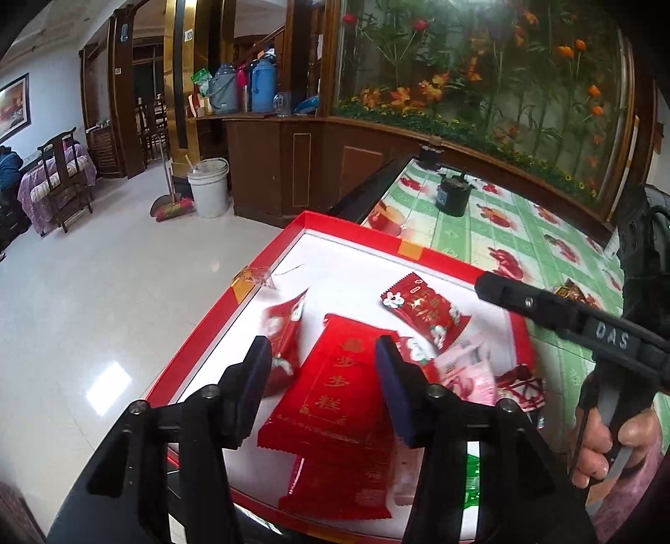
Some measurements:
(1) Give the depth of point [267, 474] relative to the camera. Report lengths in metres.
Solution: 0.12 metres.
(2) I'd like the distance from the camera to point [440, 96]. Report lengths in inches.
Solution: Looks like 39 inches.
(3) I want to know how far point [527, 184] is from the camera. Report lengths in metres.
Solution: Estimated at 0.97 metres.
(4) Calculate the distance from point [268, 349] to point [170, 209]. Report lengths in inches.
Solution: Somewhere around 82 inches.
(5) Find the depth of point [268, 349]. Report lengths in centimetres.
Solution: 12 centimetres.
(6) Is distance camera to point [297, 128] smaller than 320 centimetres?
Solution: yes
